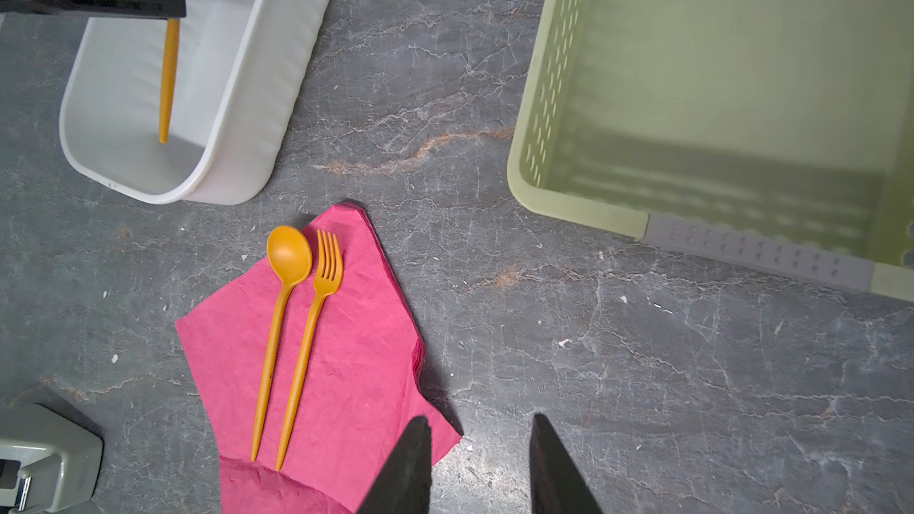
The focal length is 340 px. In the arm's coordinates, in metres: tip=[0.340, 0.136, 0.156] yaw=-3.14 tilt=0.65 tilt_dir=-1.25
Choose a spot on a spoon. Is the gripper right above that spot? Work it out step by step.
Spoon: at (290, 251)
Going straight down, the gripper lands at: (523, 356)
Offset right in the image ≈ -0.177 m
Offset up in the image ≈ 0.070 m
Image right, in the arm's axes = (cos(yaw), sin(yaw)) = (cos(-3.14), sin(-3.14)) = (-1.000, -0.002)
Image up, in the arm's axes = (-sin(yaw), cos(yaw)) = (0.002, -1.000)
Move = offset right × image right + offset up × image up = -0.177 × (-1.000, -0.002) + 0.070 × (0.002, -1.000) = (0.177, -0.070) m
Target = tip + move = (0.340, 0.136) + (0.177, -0.070) = (0.517, 0.066) m
Distance to move = √(0.177² + (-0.070)²) = 0.190 m
Lined up (within 0.02 m)? 0.190 ≥ 0.02, so no
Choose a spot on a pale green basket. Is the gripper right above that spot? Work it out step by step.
Pale green basket: at (747, 115)
Going straight down, the gripper lands at: (523, 356)
Offset right in the image ≈ 0.144 m
Offset up in the image ≈ 0.142 m
Image right, in the arm's axes = (cos(yaw), sin(yaw)) = (cos(-3.14), sin(-3.14)) = (-1.000, -0.002)
Image up, in the arm's axes = (-sin(yaw), cos(yaw)) = (0.002, -1.000)
Move = offset right × image right + offset up × image up = 0.144 × (-1.000, -0.002) + 0.142 × (0.002, -1.000) = (-0.144, -0.142) m
Target = tip + move = (0.340, 0.136) + (-0.144, -0.142) = (0.196, -0.006) m
Distance to move = √((-0.144)² + (-0.142)²) = 0.202 m
Lined up (within 0.02 m)? 0.202 ≥ 0.02, so no
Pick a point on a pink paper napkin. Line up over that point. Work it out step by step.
Pink paper napkin: at (290, 507)
Going straight down, the gripper lands at: (523, 356)
Offset right in the image ≈ -0.174 m
Offset up in the image ≈ -0.107 m
Image right, in the arm's axes = (cos(yaw), sin(yaw)) = (cos(-3.14), sin(-3.14)) = (-1.000, -0.002)
Image up, in the arm's axes = (-sin(yaw), cos(yaw)) = (0.002, -1.000)
Move = offset right × image right + offset up × image up = -0.174 × (-1.000, -0.002) + (-0.107) × (0.002, -1.000) = (0.174, 0.107) m
Target = tip + move = (0.340, 0.136) + (0.174, 0.107) = (0.514, 0.243) m
Distance to move = √(0.174² + 0.107²) = 0.204 m
Lined up already (within 0.02 m)? 0.204 ≥ 0.02, so no
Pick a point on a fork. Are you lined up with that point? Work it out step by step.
Fork: at (327, 280)
Going straight down, the gripper lands at: (523, 356)
Offset right in the image ≈ -0.153 m
Offset up in the image ≈ 0.049 m
Image right, in the arm's axes = (cos(yaw), sin(yaw)) = (cos(-3.14), sin(-3.14)) = (-1.000, -0.002)
Image up, in the arm's axes = (-sin(yaw), cos(yaw)) = (0.002, -1.000)
Move = offset right × image right + offset up × image up = -0.153 × (-1.000, -0.002) + 0.049 × (0.002, -1.000) = (0.153, -0.049) m
Target = tip + move = (0.340, 0.136) + (0.153, -0.049) = (0.493, 0.087) m
Distance to move = √(0.153² + (-0.049)²) = 0.161 m
Lined up (within 0.02 m)? 0.161 ≥ 0.02, so no
